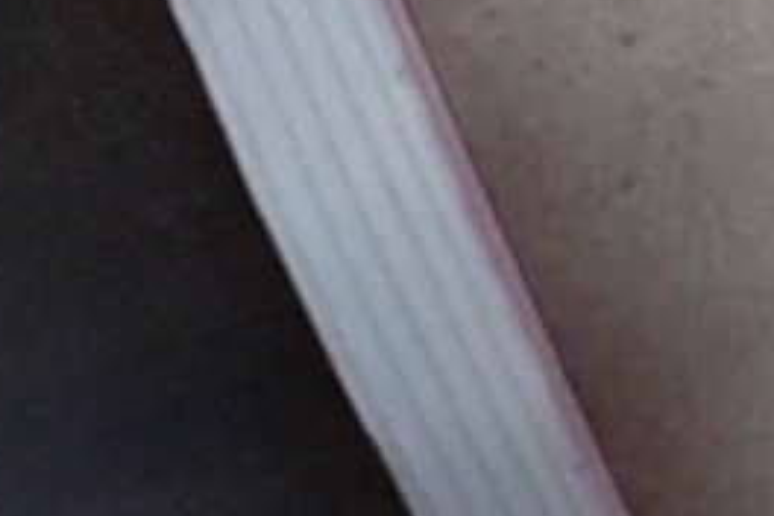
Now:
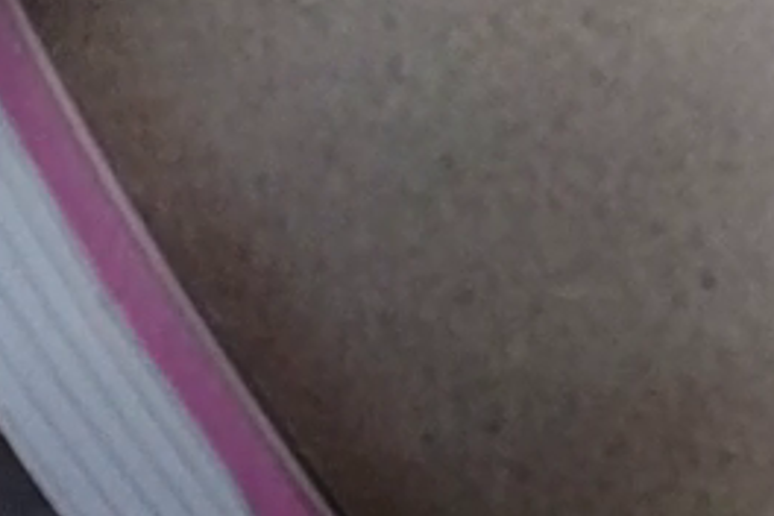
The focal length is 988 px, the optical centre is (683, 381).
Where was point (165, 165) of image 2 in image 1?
[591, 343]
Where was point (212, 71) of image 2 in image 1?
[648, 273]
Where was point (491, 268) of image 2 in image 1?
out of view
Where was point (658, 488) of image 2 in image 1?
out of view
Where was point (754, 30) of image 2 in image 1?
out of view
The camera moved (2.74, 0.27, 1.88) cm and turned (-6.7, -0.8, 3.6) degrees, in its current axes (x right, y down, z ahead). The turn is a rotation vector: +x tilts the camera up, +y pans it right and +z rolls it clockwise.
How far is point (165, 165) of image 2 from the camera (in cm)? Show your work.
Match in image 1: (591, 343)
Lens distortion: too large to triangulate
Depth ≈ 5.8 cm
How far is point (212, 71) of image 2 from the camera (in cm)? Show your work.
Match in image 1: (648, 273)
Lens distortion: too large to triangulate
Depth ≈ 5.6 cm
